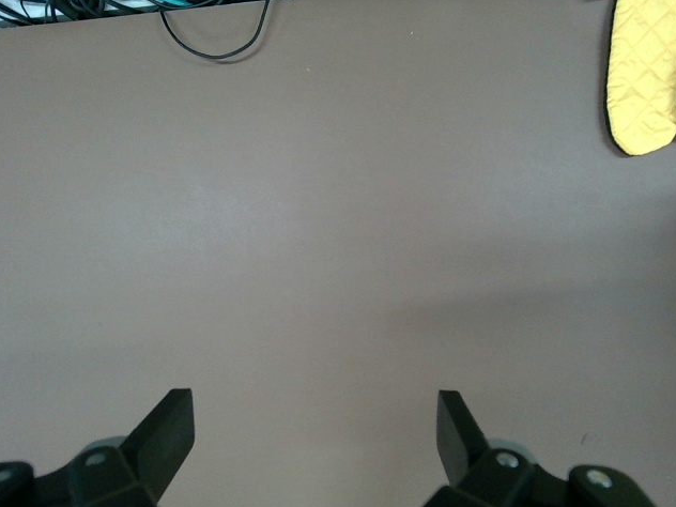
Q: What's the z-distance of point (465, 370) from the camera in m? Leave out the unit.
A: 0.614
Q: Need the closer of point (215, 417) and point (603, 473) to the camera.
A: point (603, 473)
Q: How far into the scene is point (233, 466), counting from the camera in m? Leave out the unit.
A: 0.633
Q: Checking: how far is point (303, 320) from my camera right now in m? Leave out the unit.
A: 0.616
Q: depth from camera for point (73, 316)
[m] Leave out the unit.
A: 0.627
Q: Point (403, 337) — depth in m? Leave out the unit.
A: 0.613
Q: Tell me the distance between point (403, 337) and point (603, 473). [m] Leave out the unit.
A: 0.520
